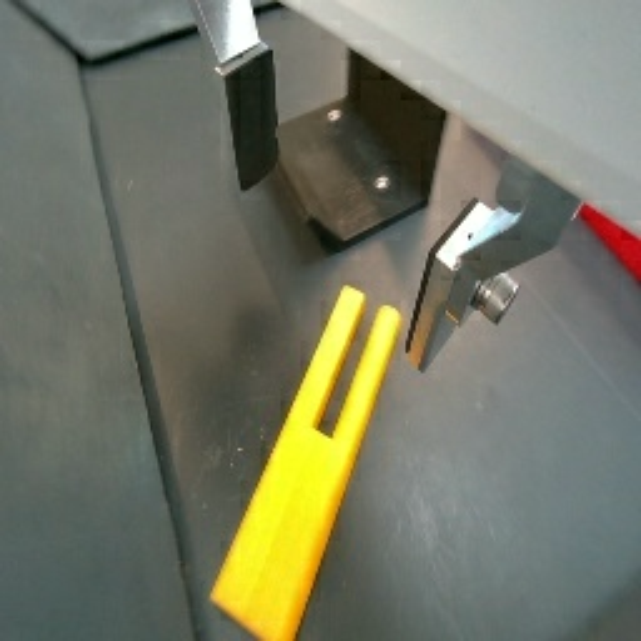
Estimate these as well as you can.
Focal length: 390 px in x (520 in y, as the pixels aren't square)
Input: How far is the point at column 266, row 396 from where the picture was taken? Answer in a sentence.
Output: Its depth is about 23.3 centimetres.
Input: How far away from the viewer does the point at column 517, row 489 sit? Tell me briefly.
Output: Looks like 20.5 centimetres.
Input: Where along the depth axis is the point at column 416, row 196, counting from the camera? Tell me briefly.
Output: 29.6 centimetres.
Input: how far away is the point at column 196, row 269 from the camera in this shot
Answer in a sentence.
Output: I'd say 27.8 centimetres.
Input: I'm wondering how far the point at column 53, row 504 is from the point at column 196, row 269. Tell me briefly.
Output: 14.6 centimetres
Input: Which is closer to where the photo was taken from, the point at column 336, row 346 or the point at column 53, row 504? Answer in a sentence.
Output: It looks like the point at column 53, row 504 is nearer.
